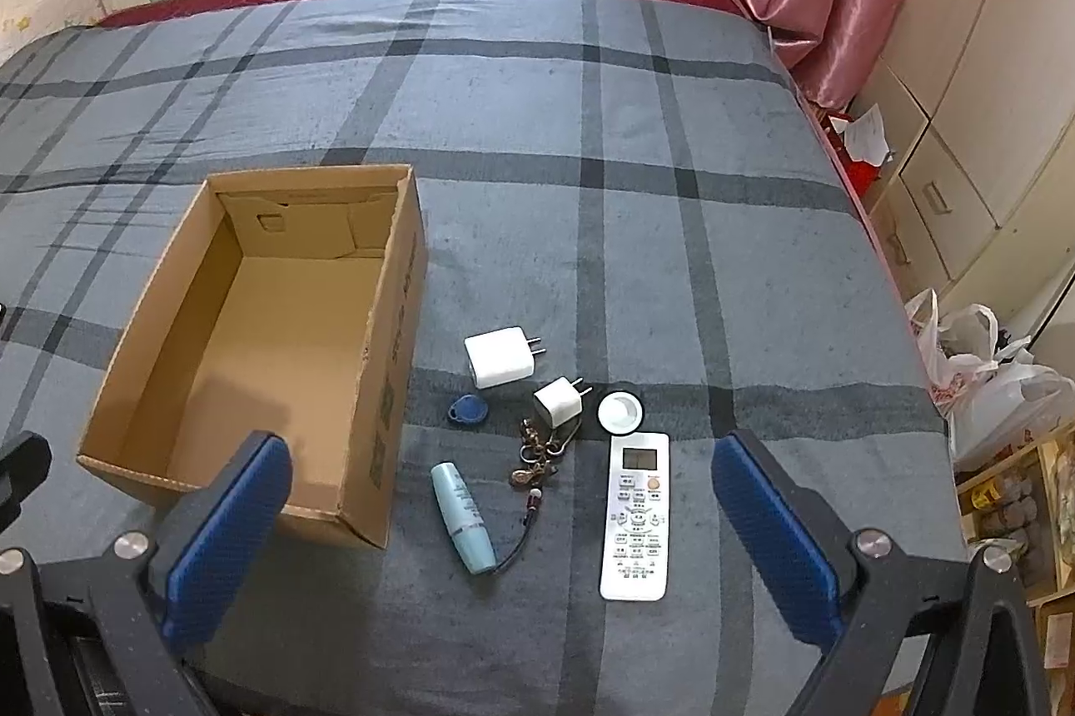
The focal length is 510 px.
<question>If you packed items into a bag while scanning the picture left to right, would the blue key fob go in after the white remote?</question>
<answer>no</answer>
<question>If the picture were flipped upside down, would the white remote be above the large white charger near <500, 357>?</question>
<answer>yes</answer>
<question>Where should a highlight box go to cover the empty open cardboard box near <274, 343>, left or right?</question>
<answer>left</answer>
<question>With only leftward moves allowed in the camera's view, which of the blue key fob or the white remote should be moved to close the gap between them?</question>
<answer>the white remote</answer>
